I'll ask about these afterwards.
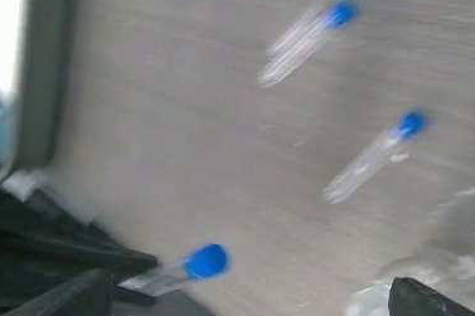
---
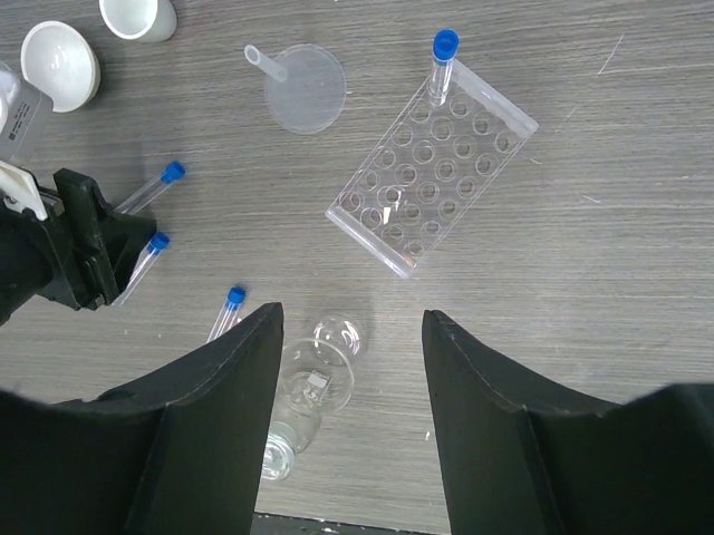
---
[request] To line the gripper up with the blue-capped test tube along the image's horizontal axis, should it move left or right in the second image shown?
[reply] left
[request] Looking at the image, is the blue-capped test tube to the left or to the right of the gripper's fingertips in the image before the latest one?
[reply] right
